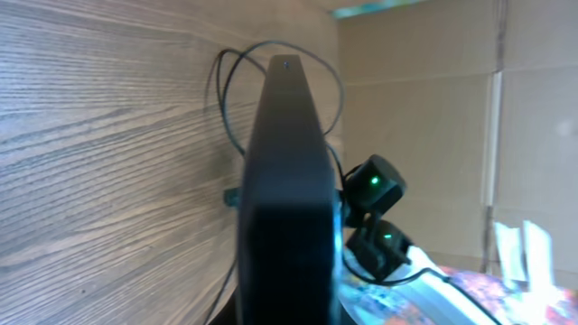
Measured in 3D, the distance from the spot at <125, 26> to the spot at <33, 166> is 18.4 cm.
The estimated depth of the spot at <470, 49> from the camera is 79.7 cm.
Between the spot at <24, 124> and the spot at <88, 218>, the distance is 10.8 cm.
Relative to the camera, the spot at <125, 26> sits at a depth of 34.0 cm.
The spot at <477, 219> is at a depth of 87.6 cm.
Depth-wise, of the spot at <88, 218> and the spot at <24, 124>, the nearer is the spot at <24, 124>.
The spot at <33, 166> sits 26.6 cm from the camera.
